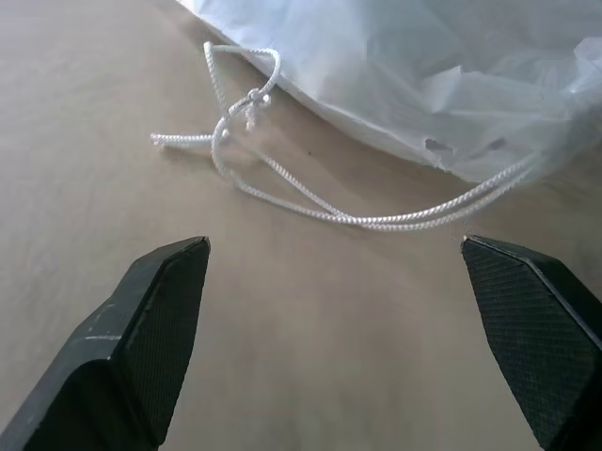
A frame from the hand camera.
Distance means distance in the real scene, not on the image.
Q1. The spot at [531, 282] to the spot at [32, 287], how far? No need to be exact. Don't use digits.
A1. Fourteen centimetres

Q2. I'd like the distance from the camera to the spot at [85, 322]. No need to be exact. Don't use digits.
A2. Six centimetres

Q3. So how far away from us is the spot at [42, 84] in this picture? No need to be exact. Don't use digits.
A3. Eighteen centimetres

